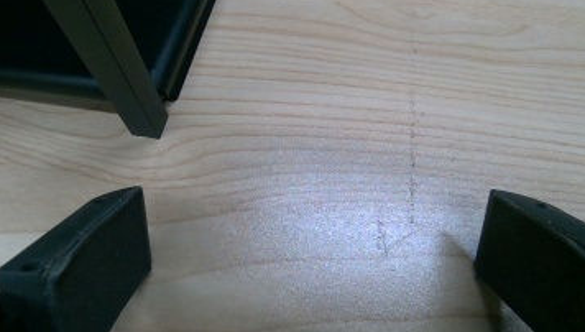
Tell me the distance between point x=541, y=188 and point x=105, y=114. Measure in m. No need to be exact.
approximately 0.18 m
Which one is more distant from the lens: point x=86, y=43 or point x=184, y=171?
point x=184, y=171
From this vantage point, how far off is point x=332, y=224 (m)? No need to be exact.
approximately 0.13 m
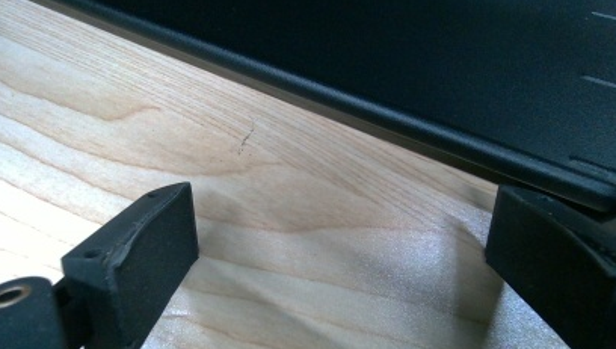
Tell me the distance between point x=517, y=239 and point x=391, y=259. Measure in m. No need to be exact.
approximately 0.05 m
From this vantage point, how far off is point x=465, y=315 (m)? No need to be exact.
approximately 0.11 m
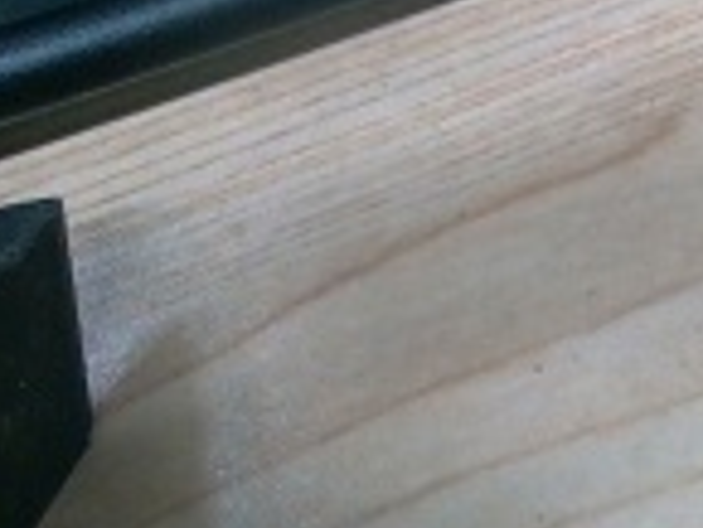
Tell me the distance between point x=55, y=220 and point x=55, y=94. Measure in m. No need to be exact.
approximately 0.04 m
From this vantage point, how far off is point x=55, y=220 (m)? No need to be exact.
approximately 0.09 m
